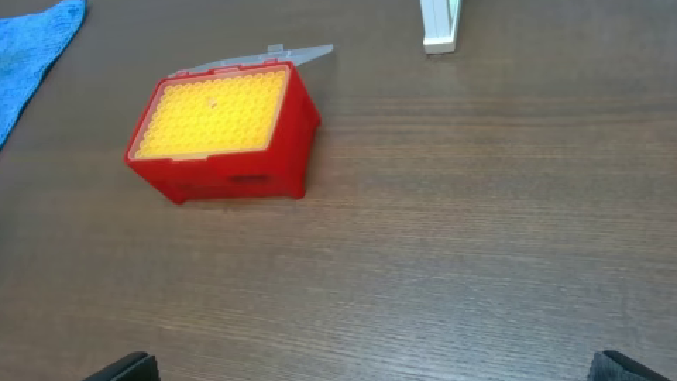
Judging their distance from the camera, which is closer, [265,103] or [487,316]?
[487,316]

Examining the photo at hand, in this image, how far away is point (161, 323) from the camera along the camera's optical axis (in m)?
0.333

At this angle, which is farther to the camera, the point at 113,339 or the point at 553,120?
the point at 113,339

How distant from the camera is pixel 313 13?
479 millimetres

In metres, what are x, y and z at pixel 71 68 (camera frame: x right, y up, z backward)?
(-0.314, 0.143, -0.576)

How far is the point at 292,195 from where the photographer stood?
352 mm

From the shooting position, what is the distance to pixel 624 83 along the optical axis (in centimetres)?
31.6

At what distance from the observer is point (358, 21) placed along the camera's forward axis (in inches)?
17.67

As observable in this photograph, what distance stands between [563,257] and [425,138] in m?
0.133

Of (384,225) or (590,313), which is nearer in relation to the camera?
(590,313)

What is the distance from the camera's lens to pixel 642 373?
0.255 ft

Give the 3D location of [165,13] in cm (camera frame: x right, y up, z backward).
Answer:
(-20.4, 21.0, -57.6)

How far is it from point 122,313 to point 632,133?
38.2 centimetres

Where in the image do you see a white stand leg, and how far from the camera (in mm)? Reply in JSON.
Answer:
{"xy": [439, 2], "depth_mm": 363}

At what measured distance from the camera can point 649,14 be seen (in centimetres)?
34.1

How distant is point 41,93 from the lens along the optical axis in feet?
1.852

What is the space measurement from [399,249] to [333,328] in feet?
0.218

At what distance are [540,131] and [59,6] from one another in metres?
0.650
